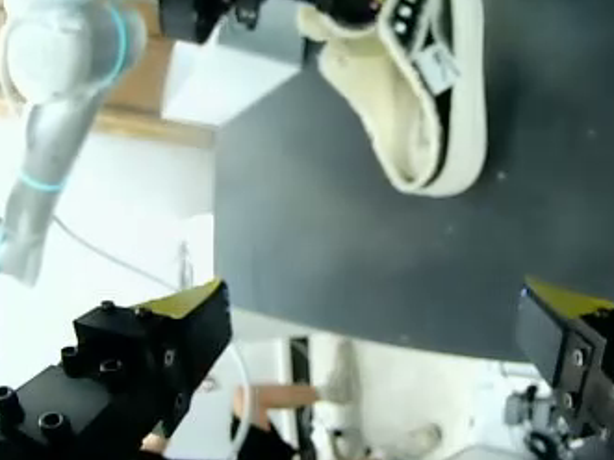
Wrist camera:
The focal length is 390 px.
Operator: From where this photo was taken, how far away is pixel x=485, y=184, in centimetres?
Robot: 29 centimetres.
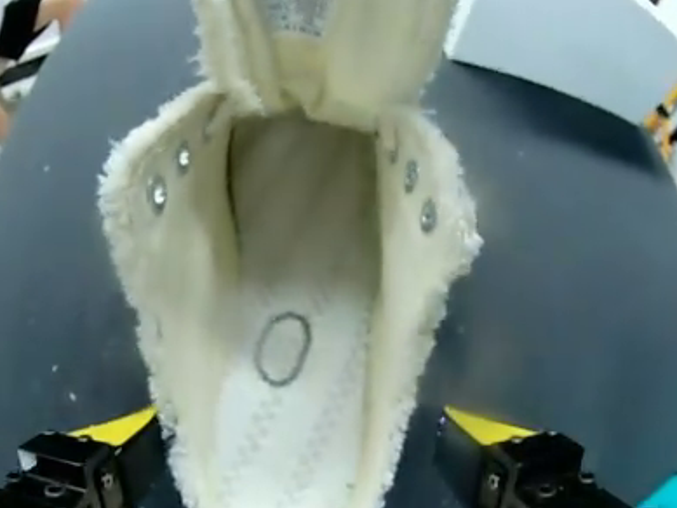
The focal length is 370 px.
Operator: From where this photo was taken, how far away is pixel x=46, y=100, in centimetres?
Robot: 21 centimetres.
